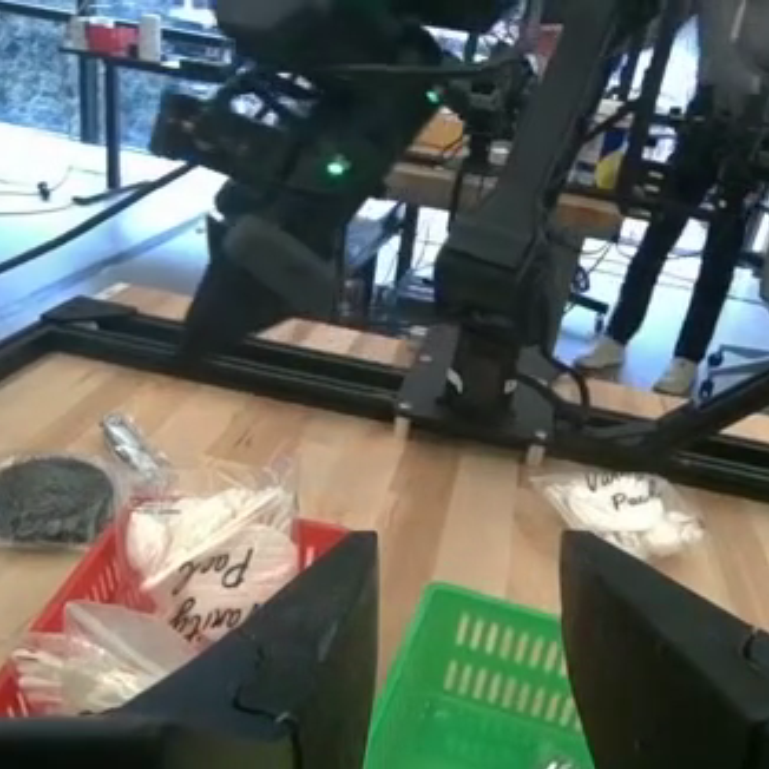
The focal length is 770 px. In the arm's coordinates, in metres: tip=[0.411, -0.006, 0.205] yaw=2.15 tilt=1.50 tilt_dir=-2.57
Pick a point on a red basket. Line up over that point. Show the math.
Red basket: at (83, 581)
Spot straight below the gripper: below the picture
Offset right in the picture ≈ -0.130 m
Offset up in the picture ≈ 0.176 m
Picture right, in the arm's axes = (cos(yaw), sin(yaw)) = (cos(2.15), sin(2.15)) = (-0.547, 0.837)
Picture up, in the arm's axes = (-sin(yaw), cos(yaw)) = (-0.837, -0.547)
Move = offset right · picture right + offset up · picture up = -0.130 · (-0.547, 0.837) + 0.176 · (-0.837, -0.547) = (-0.076, -0.205) m
Goal = tip + move = (0.411, -0.006) + (-0.076, -0.205) = (0.335, -0.211) m
Distance to move = √((-0.076)² + (-0.205)²) = 0.219 m
Lined up before moving (within 0.02 m)? 0.219 ≥ 0.02, so no
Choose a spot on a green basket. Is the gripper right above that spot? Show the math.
Green basket: at (477, 718)
Spot straight below the gripper: below the picture
Offset right in the picture ≈ 0.050 m
Offset up in the picture ≈ 0.181 m
Picture right, in the arm's axes = (cos(yaw), sin(yaw)) = (cos(2.15), sin(2.15)) = (-0.547, 0.837)
Picture up, in the arm's axes = (-sin(yaw), cos(yaw)) = (-0.837, -0.547)
Move = offset right · picture right + offset up · picture up = 0.050 · (-0.547, 0.837) + 0.181 · (-0.837, -0.547) = (-0.179, -0.057) m
Goal = tip + move = (0.411, -0.006) + (-0.179, -0.057) = (0.232, -0.063) m
Distance to move = √((-0.179)² + (-0.057)²) = 0.188 m
Lined up (within 0.02 m)? 0.188 ≥ 0.02, so no
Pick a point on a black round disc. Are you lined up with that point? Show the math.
Black round disc: at (45, 505)
Spot straight below the gripper: below the picture
Offset right in the picture ≈ -0.199 m
Offset up in the picture ≈ 0.293 m
Picture right, in the arm's axes = (cos(yaw), sin(yaw)) = (cos(2.15), sin(2.15)) = (-0.547, 0.837)
Picture up, in the arm's axes = (-sin(yaw), cos(yaw)) = (-0.837, -0.547)
Move = offset right · picture right + offset up · picture up = -0.199 · (-0.547, 0.837) + 0.293 · (-0.837, -0.547) = (-0.136, -0.327) m
Goal = tip + move = (0.411, -0.006) + (-0.136, -0.327) = (0.275, -0.333) m
Distance to move = √((-0.136)² + (-0.327)²) = 0.354 m
Lined up (within 0.02 m)? 0.354 ≥ 0.02, so no
